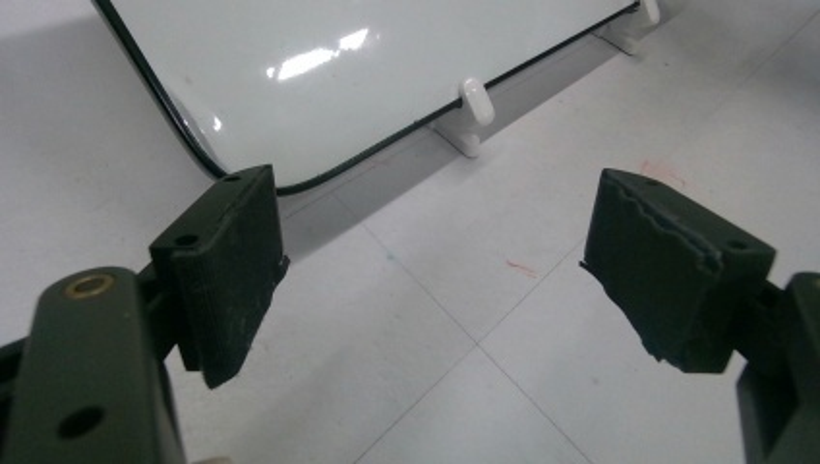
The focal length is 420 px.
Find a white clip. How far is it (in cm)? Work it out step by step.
Location: (457, 124)
Endpoints: (452, 143), (487, 94)
Size in pixels = sqrt((487 - 452)**2 + (143 - 94)**2) = 60 px
True size ~ 3.1 cm
Distance from the camera = focal length * true size / size in pixels = 420 * 3.1 / 60 = 21.7 cm
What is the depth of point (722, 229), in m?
0.077
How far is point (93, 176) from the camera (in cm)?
17.7
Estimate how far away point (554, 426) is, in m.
0.149
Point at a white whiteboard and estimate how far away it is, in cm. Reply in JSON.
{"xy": [296, 80], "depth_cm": 15.1}
